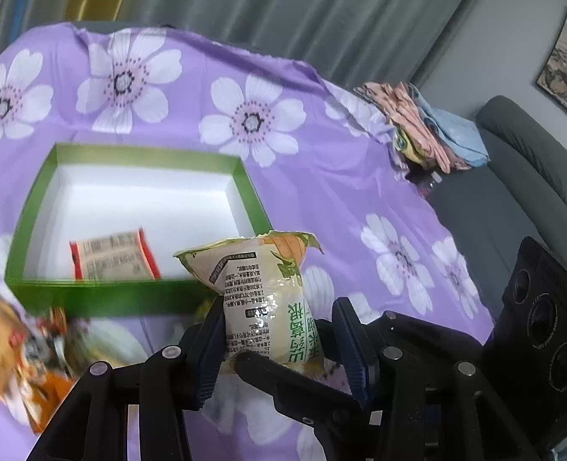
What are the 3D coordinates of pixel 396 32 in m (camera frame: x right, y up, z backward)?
(0.549, 0.974, -0.907)

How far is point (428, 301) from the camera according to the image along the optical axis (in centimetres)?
45.4

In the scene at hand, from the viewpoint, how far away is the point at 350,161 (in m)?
0.615

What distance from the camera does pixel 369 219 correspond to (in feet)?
1.810

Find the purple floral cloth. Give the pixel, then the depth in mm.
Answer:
(328, 183), 568 mm

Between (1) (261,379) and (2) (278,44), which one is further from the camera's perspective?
(2) (278,44)

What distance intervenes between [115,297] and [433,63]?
66.21 inches

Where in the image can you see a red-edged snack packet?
(113, 262)

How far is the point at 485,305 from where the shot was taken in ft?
2.000

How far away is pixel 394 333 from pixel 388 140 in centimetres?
69.5

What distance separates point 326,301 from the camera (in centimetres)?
33.6

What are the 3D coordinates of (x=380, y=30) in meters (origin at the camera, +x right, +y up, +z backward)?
(0.458, 0.949, -0.892)

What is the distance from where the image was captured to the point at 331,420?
2.98 inches

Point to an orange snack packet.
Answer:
(4, 348)

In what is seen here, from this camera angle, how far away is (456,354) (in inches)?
4.30

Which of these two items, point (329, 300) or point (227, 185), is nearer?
point (329, 300)

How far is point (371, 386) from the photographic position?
65mm

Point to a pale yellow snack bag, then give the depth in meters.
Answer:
[256,285], 0.101 meters

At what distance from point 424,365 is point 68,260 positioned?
0.311 metres

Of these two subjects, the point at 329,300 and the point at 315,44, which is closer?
the point at 329,300

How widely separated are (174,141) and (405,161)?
684 mm

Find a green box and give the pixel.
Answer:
(49,183)
